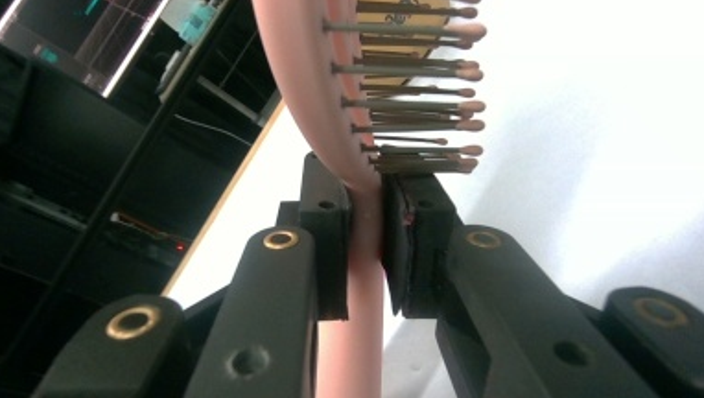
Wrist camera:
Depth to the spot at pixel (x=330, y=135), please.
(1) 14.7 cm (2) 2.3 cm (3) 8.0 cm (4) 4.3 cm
(3)

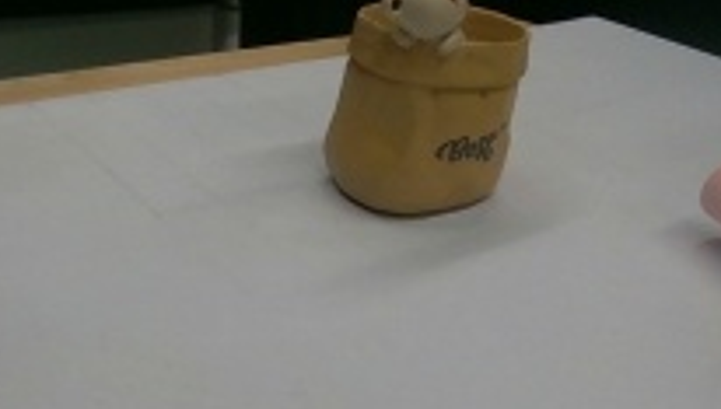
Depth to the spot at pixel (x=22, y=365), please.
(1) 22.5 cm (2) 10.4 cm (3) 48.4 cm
(1)

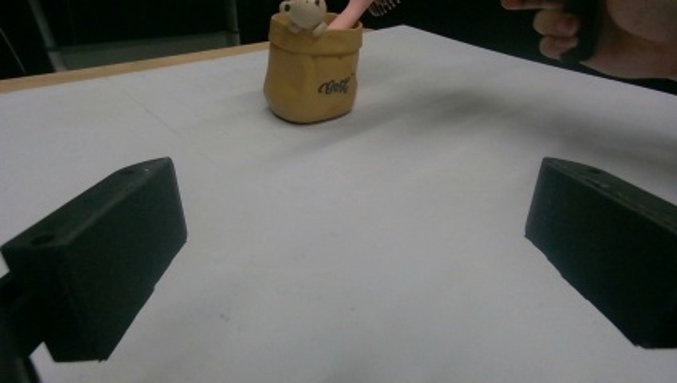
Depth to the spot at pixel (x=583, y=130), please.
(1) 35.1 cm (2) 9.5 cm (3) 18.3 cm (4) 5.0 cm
(1)

